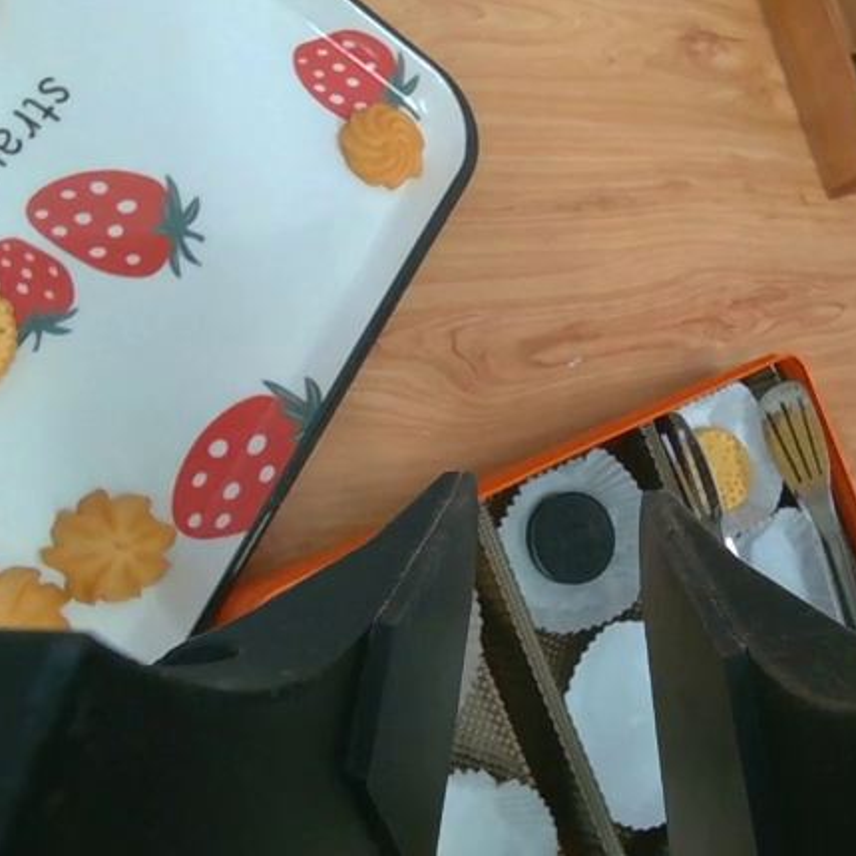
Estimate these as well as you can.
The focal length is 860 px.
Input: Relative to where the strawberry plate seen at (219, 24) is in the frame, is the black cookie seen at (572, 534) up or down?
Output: down
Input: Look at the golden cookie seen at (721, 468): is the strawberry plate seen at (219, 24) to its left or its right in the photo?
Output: left
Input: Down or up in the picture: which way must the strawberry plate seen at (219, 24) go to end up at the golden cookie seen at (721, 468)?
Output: down
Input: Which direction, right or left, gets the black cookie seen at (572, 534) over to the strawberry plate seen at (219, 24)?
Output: left
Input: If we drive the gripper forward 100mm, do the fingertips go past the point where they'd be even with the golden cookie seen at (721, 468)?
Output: no
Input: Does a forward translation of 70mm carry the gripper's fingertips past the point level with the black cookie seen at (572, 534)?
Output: no
